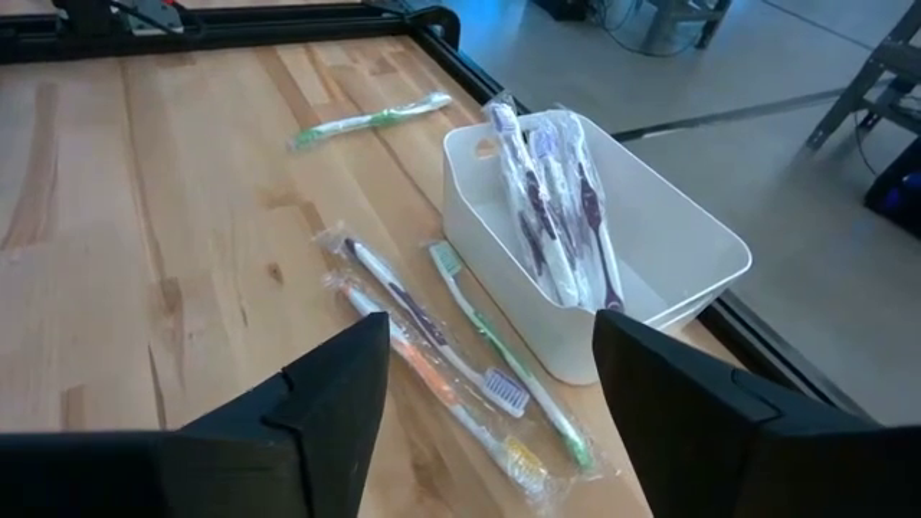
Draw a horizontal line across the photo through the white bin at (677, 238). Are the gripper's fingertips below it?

Yes.

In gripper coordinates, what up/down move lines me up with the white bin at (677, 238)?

Down by 2.0 inches.

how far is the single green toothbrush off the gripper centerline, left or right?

Left by 3.9 inches.

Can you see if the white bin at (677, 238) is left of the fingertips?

No.

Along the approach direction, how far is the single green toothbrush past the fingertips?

About 15.7 inches.

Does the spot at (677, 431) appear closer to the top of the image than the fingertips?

No.

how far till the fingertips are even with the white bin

About 8.9 inches.

